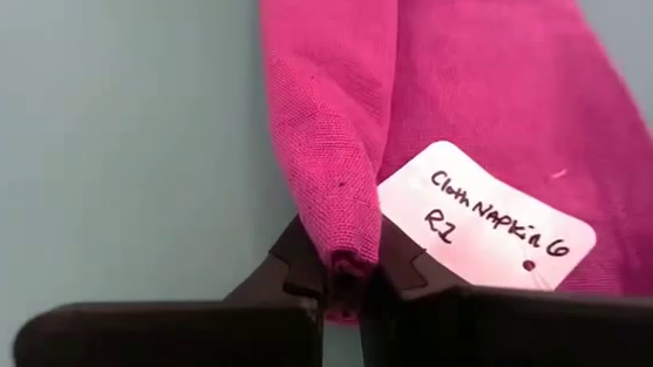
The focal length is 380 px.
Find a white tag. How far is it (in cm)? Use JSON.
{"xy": [484, 230], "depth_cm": 11.6}
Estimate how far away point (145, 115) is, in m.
0.137
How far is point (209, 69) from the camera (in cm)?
14.4
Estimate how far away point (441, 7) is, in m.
0.145
